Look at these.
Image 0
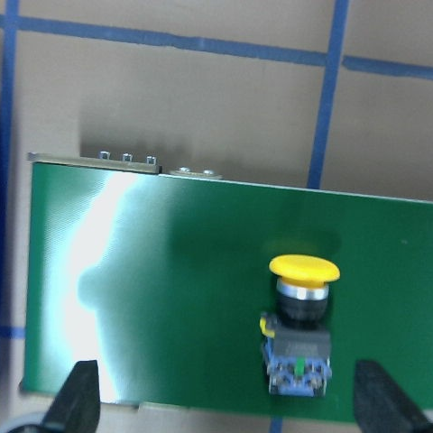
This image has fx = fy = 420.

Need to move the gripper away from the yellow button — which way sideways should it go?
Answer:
Left
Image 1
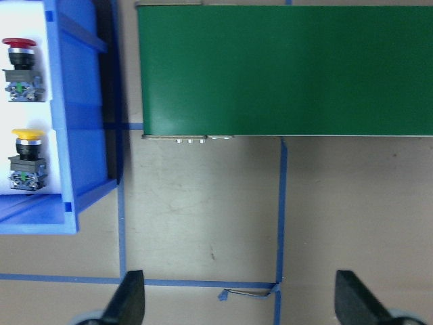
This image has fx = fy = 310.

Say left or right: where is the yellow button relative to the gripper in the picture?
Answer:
Left
